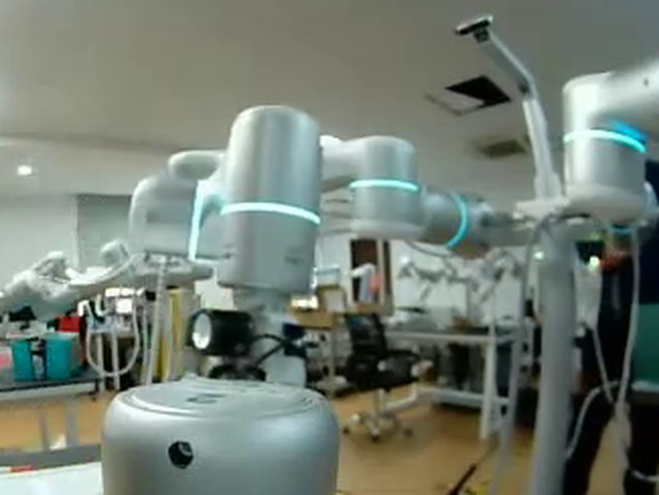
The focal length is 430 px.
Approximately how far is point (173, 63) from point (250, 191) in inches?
106.73

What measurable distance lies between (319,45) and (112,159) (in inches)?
98.23

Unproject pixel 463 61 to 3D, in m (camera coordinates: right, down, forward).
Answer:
(1.003, -1.323, 2.769)

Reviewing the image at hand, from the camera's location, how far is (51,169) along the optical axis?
381.5 cm

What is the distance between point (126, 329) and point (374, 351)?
2934 mm

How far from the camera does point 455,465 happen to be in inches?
89.71

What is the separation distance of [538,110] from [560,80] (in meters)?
2.464

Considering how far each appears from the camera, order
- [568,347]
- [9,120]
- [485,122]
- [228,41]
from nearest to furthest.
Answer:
[568,347] < [228,41] < [9,120] < [485,122]

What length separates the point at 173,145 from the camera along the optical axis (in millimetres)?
4062

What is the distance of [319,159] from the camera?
44.8 cm

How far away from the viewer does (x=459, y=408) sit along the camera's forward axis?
3.552 meters

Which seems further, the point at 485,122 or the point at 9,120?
the point at 485,122

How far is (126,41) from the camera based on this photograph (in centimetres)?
225.0

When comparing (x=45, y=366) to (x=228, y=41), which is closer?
(x=45, y=366)

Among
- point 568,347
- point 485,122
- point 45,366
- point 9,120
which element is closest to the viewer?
point 568,347

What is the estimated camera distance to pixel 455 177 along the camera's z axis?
559.6cm

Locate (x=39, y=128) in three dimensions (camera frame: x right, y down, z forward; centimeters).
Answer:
(-246.0, -117.2, 308.5)

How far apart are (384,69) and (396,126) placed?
110.2cm

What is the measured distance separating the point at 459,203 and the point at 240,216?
61.8 cm

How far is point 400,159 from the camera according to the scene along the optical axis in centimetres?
74.5

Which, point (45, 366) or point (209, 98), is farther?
point (209, 98)

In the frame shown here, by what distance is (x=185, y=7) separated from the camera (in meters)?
2.043

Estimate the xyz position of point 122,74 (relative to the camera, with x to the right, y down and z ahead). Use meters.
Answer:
(-1.361, -1.285, 2.612)
